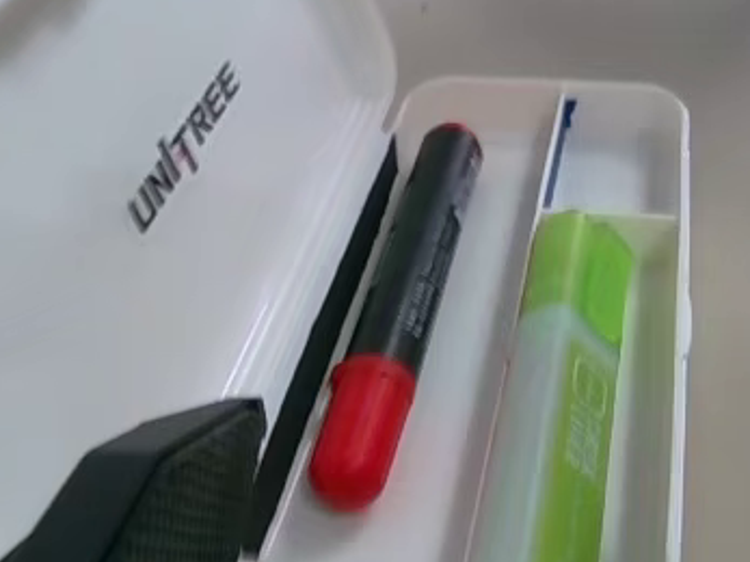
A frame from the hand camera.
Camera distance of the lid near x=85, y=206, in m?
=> 0.150
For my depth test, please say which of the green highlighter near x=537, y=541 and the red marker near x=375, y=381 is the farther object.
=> red marker
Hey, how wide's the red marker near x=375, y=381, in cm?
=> 1.7
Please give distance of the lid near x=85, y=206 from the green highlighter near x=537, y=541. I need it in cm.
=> 10.1
